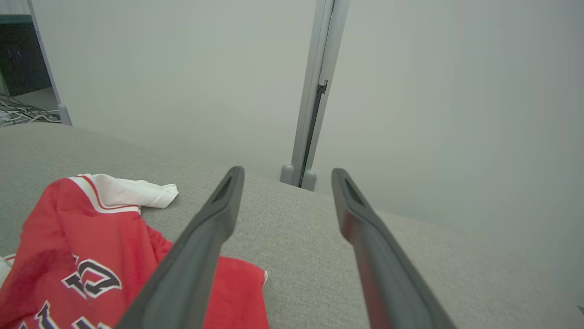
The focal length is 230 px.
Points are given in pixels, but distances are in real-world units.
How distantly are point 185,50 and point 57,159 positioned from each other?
1.374 feet

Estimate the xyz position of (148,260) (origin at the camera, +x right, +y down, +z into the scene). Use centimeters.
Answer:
(-13.3, 9.2, 20.3)

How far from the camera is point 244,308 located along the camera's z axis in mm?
188

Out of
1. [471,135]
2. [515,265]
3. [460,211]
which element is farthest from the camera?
[460,211]

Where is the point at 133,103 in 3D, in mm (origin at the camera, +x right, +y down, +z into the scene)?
(-548, -199, 762)

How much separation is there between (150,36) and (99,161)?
1.484ft

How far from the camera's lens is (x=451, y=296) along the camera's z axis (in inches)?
9.70

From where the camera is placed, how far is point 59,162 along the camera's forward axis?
35.5cm

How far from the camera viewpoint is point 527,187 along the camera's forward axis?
20.69 inches

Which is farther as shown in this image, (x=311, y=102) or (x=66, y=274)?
(x=311, y=102)

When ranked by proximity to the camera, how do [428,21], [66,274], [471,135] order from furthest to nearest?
[471,135] > [428,21] > [66,274]

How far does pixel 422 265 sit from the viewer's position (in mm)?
279

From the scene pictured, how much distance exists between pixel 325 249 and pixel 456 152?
467mm

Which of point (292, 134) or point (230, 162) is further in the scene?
point (230, 162)

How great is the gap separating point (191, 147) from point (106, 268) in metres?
0.640

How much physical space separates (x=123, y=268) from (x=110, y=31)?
2.640 feet

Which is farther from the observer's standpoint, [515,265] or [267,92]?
[267,92]

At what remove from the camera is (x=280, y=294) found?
21.6 centimetres

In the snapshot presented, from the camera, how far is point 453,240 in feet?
1.114

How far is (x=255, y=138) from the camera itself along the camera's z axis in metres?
0.685

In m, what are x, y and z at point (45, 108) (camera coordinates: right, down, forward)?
(-1.542, -0.325, 1.322)

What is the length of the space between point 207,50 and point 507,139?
0.775 metres

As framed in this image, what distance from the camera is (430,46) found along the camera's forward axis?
46.6 centimetres
